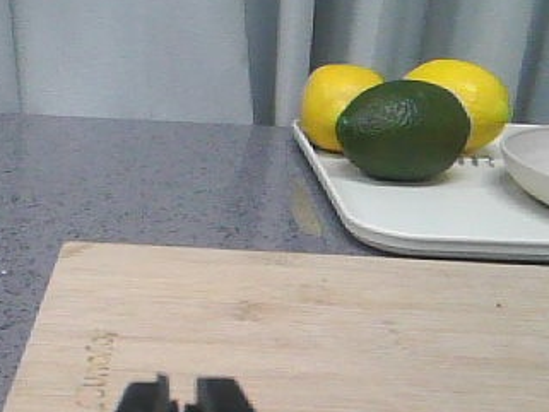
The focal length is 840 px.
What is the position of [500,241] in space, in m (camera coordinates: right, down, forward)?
(0.114, 0.019, 0.444)

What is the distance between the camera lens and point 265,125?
710mm

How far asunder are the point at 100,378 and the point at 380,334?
0.111 meters

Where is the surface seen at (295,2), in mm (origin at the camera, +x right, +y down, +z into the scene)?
(15, -161, 678)

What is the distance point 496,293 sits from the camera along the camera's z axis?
1.224 feet

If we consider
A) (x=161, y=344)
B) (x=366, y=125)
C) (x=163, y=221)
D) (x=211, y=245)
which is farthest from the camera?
(x=366, y=125)

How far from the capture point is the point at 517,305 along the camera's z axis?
363 mm

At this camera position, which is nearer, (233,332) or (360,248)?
(233,332)

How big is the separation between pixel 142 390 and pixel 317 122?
498 mm

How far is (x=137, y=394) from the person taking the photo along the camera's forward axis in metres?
0.116

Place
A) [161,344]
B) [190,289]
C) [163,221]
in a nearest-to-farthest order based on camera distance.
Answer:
[161,344]
[190,289]
[163,221]

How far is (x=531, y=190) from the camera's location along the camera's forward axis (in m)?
0.529

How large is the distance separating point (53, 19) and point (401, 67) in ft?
0.980

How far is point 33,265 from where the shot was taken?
1.279ft

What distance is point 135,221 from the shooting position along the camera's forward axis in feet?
1.513

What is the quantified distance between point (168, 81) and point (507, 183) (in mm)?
273

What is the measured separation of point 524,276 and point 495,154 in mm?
277

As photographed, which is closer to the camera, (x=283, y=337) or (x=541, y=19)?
(x=283, y=337)

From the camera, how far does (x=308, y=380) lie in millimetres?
286

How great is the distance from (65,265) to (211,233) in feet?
0.373

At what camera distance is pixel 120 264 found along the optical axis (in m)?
0.360

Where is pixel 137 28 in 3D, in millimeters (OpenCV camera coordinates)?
(-108, -141, 662)
